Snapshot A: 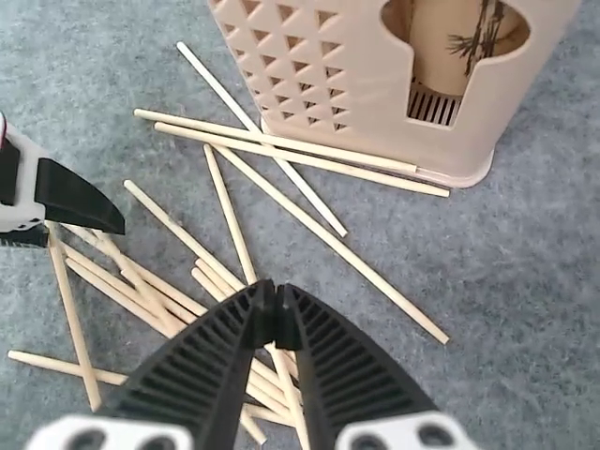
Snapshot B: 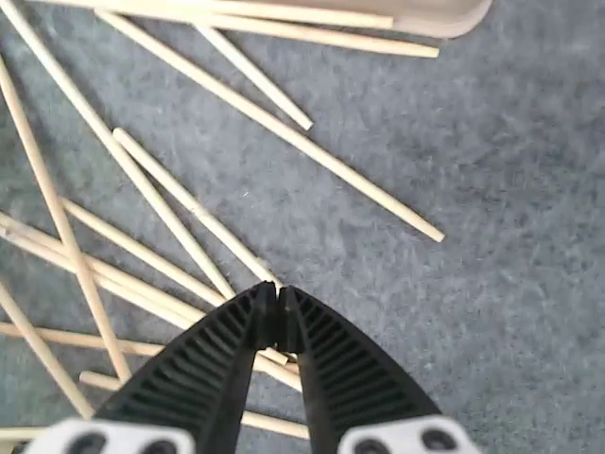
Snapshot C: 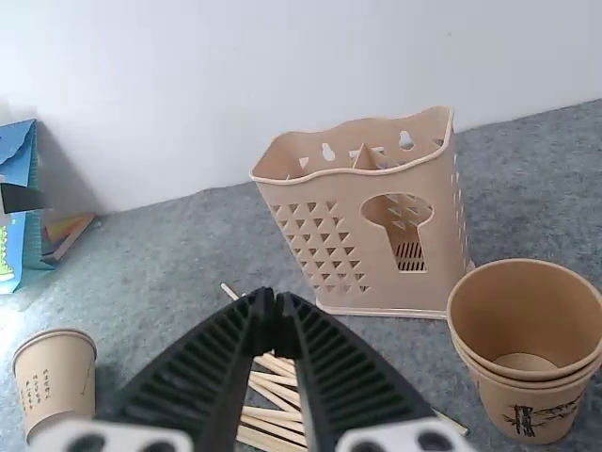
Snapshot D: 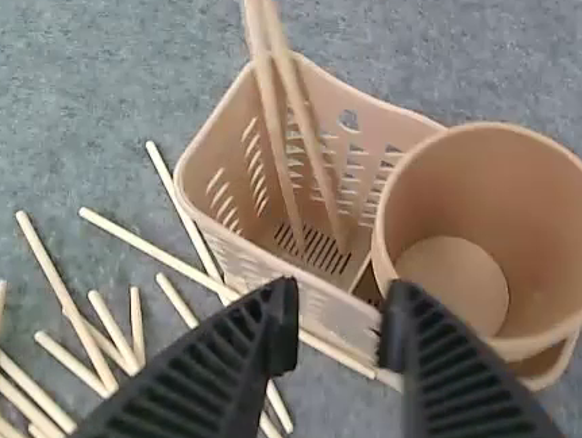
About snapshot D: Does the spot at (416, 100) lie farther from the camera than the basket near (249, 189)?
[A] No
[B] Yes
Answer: [B]
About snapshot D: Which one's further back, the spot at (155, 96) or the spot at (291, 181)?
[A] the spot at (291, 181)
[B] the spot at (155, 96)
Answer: [B]
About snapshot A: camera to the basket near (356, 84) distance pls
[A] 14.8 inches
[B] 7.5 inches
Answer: [B]
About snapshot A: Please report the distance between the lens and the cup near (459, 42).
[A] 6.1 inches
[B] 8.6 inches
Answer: [A]
